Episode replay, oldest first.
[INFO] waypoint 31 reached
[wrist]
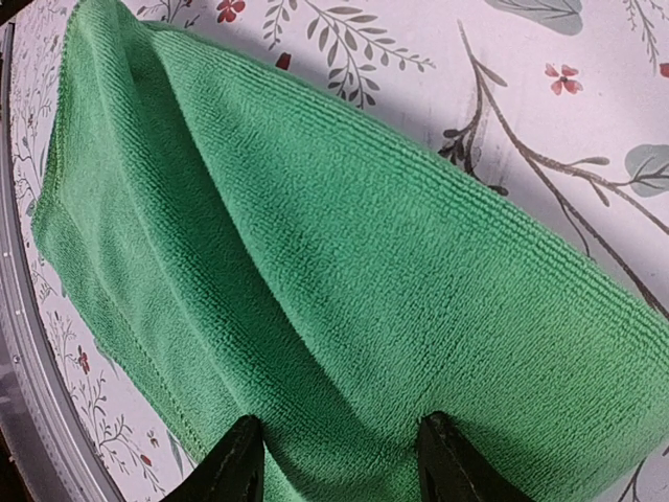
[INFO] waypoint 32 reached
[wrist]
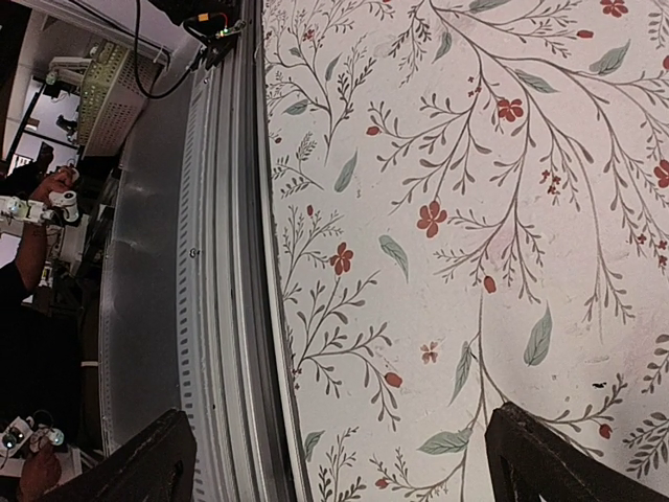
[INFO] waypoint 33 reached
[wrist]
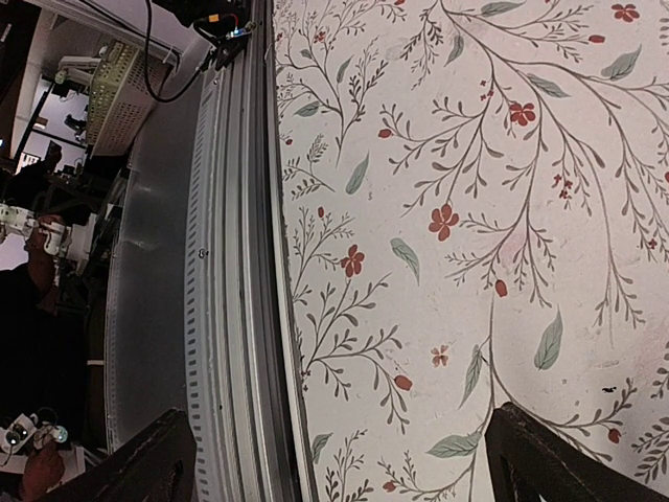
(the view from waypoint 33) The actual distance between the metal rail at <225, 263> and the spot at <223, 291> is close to 1 in.
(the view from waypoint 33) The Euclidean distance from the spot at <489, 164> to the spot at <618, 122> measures 3 in.
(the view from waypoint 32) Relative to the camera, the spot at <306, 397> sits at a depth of 8 in.
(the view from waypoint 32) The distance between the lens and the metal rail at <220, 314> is 12 in.
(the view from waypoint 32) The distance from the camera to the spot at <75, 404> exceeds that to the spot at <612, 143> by 23 in.
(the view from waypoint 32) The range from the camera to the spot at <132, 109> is 29 in.
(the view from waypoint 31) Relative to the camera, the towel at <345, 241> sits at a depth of 4 in.
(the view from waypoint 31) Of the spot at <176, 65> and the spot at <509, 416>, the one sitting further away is the spot at <176, 65>.
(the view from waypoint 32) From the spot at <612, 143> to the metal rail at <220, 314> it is 12 in.
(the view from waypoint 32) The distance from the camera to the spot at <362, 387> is 7 in.
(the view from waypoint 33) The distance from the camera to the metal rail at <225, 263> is 13 in.
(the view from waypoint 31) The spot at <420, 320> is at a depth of 3 in.
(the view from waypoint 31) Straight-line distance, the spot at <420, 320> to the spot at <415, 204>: 1 in.
